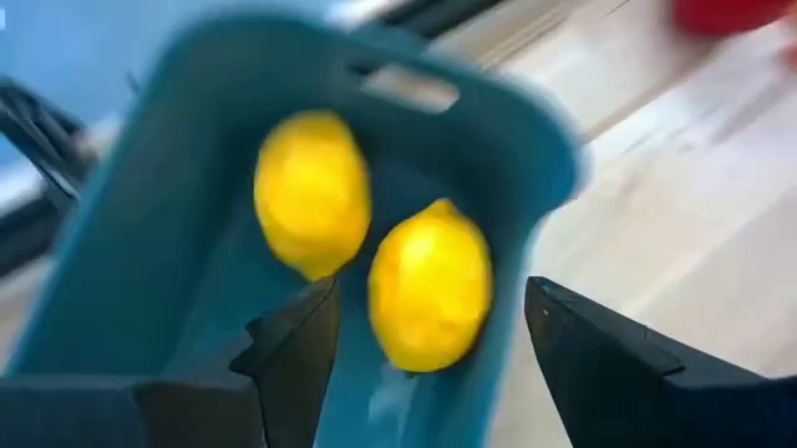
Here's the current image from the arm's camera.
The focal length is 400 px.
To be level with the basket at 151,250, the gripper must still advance 42 millimetres.
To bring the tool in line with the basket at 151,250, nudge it left.
